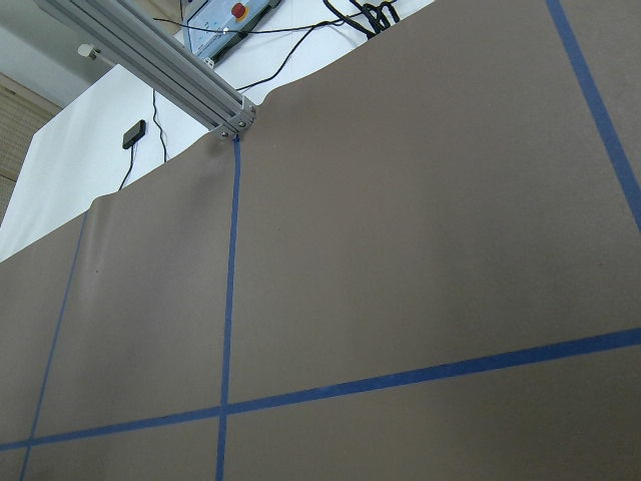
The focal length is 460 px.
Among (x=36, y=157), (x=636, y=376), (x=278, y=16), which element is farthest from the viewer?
(x=36, y=157)

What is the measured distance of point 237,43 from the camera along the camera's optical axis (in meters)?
0.983

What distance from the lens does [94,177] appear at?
1.169m

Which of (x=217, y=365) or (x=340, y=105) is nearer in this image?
(x=217, y=365)

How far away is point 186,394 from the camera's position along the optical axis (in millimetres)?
511

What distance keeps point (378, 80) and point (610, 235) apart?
0.986ft

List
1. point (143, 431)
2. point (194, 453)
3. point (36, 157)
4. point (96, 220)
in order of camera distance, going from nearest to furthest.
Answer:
point (194, 453)
point (143, 431)
point (96, 220)
point (36, 157)

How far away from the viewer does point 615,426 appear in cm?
27.8

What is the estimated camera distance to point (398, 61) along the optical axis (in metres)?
0.513

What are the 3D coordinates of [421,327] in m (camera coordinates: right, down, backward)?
(0.082, 0.072, -0.377)

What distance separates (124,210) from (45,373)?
280mm

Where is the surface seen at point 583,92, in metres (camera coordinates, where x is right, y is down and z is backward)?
(0.212, -0.118, -0.371)

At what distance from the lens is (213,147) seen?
67.3 cm

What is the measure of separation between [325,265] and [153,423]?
274mm

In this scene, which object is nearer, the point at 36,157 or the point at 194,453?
the point at 194,453

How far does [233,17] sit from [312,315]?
2.499 ft

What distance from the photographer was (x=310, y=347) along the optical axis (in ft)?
1.428

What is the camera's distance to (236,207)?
58.7cm

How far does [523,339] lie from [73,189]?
1.210 meters

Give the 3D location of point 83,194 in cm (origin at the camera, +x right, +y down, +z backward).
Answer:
(-59.9, -11.1, -116.5)

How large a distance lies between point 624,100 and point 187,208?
1.710ft

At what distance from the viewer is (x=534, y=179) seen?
0.368 m
